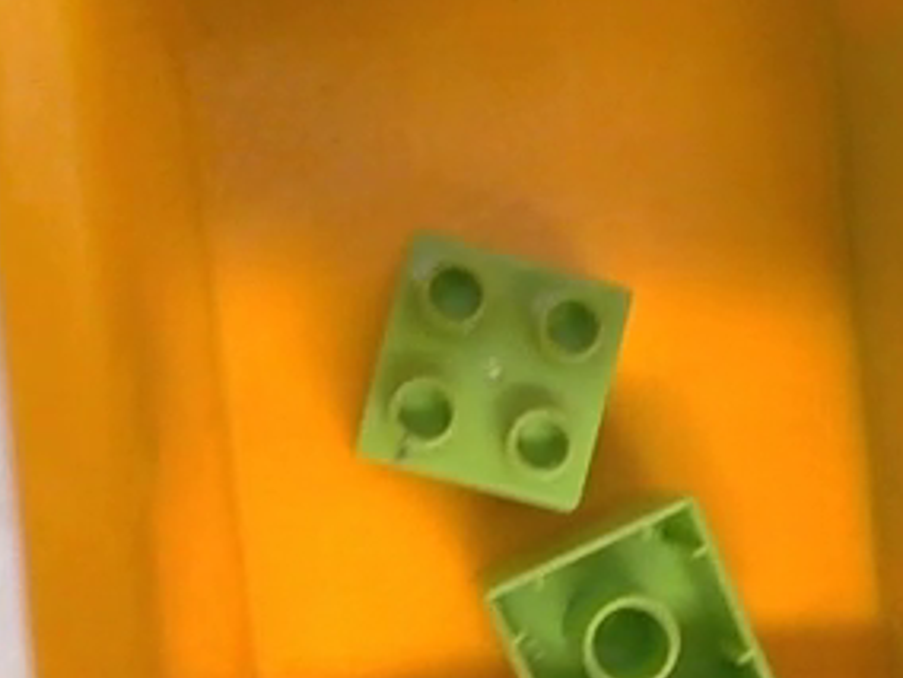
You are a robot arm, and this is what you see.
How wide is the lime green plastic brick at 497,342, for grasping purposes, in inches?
1.2 inches or so.

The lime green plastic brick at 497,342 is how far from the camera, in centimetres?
Roughly 16.9 centimetres from the viewpoint.

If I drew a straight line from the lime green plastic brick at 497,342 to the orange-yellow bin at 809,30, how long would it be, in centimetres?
I'd say 7.3 centimetres.

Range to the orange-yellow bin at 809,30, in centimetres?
Estimated at 19.2 centimetres.

